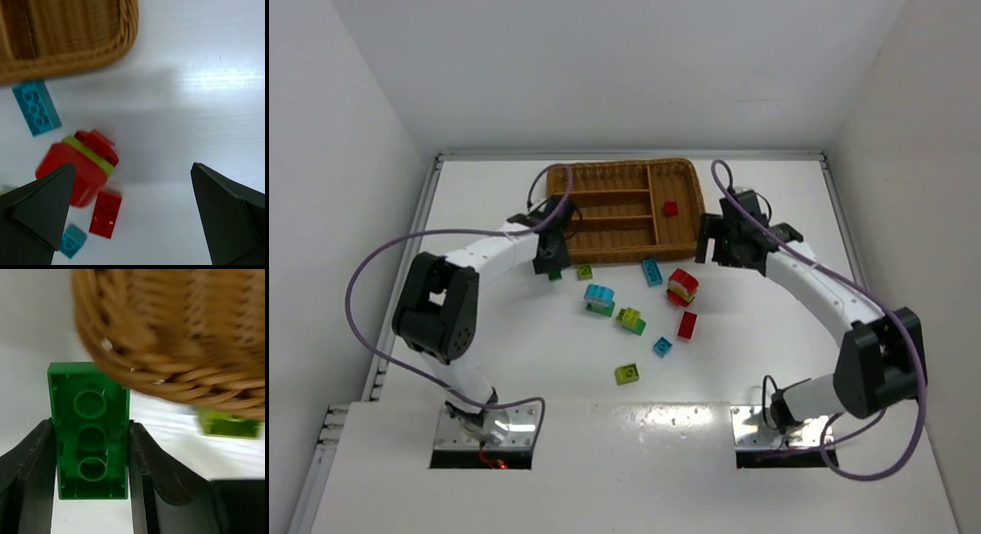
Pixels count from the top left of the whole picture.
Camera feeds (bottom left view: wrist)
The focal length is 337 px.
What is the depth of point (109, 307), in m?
0.125
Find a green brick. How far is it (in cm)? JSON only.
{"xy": [87, 405], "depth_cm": 13.4}
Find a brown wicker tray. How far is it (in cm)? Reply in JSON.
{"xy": [234, 308], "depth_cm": 17.3}
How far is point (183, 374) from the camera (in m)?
0.132
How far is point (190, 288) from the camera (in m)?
0.169
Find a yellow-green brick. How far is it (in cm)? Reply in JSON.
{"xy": [231, 425], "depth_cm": 18.6}
